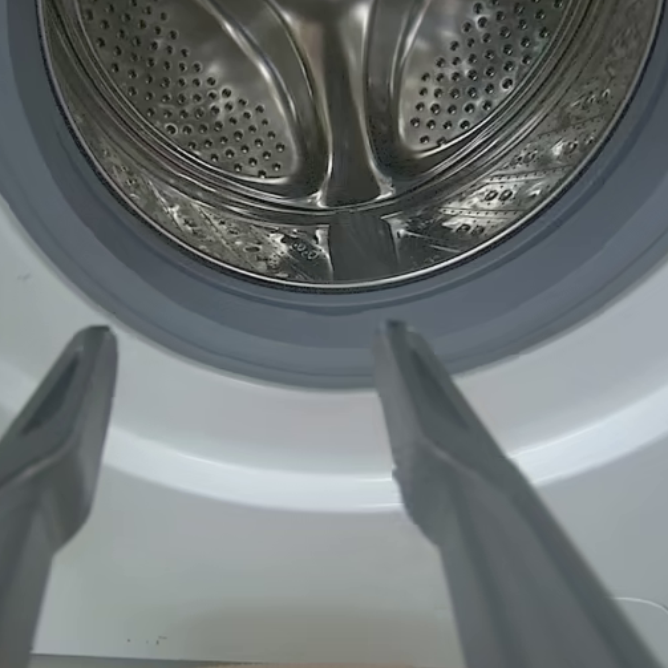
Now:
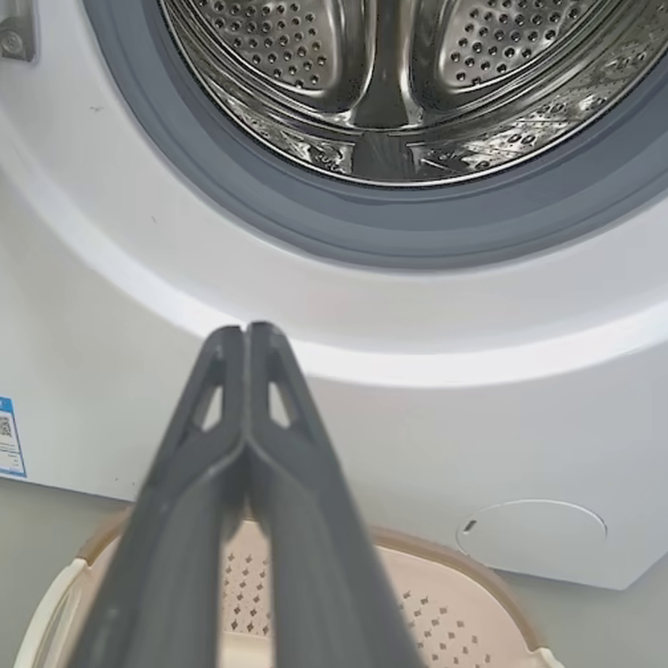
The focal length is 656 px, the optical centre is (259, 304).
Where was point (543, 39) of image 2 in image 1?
[501, 88]
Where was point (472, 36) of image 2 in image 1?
[427, 99]
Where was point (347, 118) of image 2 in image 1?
[318, 199]
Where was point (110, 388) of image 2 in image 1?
[100, 551]
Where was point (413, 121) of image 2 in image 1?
[385, 191]
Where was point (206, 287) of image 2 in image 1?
[182, 436]
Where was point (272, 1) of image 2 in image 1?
[220, 100]
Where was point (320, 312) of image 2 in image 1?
[314, 442]
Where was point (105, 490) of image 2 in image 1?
[123, 652]
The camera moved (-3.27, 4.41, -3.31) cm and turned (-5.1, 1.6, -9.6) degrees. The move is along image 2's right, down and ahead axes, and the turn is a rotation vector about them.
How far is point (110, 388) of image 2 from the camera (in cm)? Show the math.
Same point in image 1: (100, 551)
Lens distortion: small
With the camera's turn undone = (100, 551) rotated by (5.1, -1.6, 9.6) degrees = (52, 458)
Disparity in y = 458 - 388 = 70 px
Pixels from centre = 458 - 304 = 154 px
Depth = (focal length × move down - pixels from centre × move ahead) / disparity = (656 × 4.41 - 154 × (-3.31)) / 70 = (2892.96 - (-509.74)) / 70 = 3402.7 / 70 = 48.6 cm
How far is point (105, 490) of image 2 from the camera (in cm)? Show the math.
Same point in image 1: (123, 652)
Lens distortion: small
With the camera's turn undone = (123, 652) rotated by (5.1, -1.6, 9.6) degrees = (60, 555)
Disparity in y = 555 - 490 = 65 px
Pixels from centre = 555 - 304 = 251 px
Depth = (focal length × move down - pixels from centre × move ahead) / disparity = (656 × 4.41 - 251 × (-3.31)) / 65 = (2892.96 - (-830.81)) / 65 = 3723.77 / 65 = 57.3 cm
